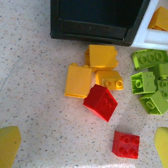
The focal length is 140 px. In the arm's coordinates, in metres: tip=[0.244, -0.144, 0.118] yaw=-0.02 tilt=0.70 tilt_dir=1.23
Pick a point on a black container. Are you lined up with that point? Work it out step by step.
Black container: at (95, 17)
Going straight down, the gripper lands at: (68, 121)
Offset right in the image ~ 0.042 m
Offset up in the image ~ 0.169 m
Image right, in the arm's axes = (cos(yaw), sin(yaw)) = (cos(-0.02), sin(-0.02)) = (1.000, -0.020)
Image up, in the arm's axes = (-sin(yaw), cos(yaw)) = (0.020, 1.000)
Move = offset right * image right + offset up * image up = 0.042 * (1.000, -0.020) + 0.169 * (0.020, 1.000) = (0.045, 0.168) m
New position = tip + move = (0.244, -0.144) + (0.045, 0.168) = (0.289, 0.024) m
Length of the move = sqrt(0.045**2 + 0.168**2) = 0.174 m
Lined up (within 0.02 m)? 0.174 >= 0.02, so no
